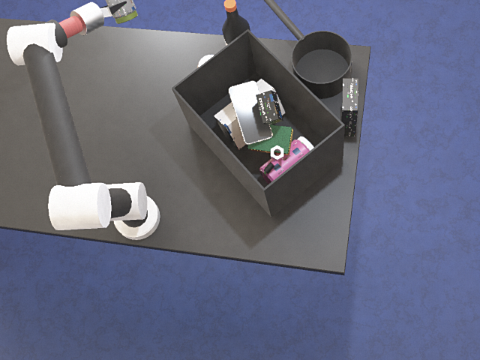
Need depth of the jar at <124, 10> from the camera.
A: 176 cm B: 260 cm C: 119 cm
A
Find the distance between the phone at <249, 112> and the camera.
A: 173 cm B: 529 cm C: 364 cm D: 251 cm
A
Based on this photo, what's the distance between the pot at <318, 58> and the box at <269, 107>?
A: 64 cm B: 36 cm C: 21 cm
B
